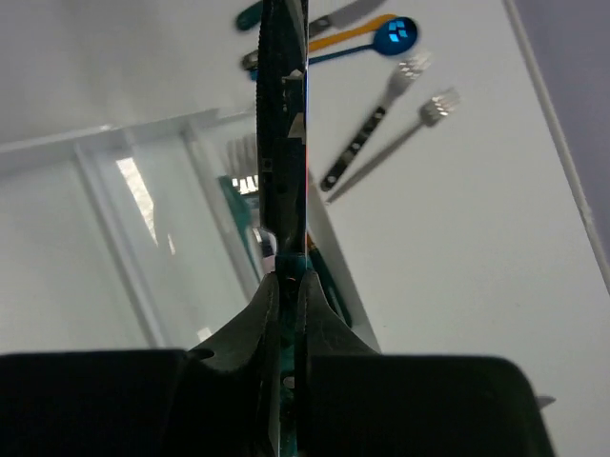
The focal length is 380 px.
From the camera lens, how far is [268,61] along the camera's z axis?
106 mm

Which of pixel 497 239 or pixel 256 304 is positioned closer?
pixel 256 304

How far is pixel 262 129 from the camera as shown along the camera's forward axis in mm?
111

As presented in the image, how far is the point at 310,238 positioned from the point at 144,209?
0.139m

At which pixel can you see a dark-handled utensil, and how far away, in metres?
[283,143], 0.113 metres

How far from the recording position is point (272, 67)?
0.350ft

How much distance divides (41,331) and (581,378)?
617mm

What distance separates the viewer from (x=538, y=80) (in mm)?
553

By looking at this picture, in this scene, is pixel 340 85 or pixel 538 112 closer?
pixel 340 85

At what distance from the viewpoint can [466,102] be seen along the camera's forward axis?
0.470m

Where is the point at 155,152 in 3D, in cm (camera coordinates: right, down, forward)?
(-11.8, -6.1, 29.3)

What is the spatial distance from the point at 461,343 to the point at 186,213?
1.053 feet

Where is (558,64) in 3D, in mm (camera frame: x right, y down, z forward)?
(364, -243, 540)

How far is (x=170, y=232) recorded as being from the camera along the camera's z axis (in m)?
0.291

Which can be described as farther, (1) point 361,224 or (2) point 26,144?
(1) point 361,224

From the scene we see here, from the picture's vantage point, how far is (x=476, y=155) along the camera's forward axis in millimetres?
464

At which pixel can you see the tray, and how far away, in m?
(57, 248), 0.256 m

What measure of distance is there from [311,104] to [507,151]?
0.948ft

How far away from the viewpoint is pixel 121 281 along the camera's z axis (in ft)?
0.891
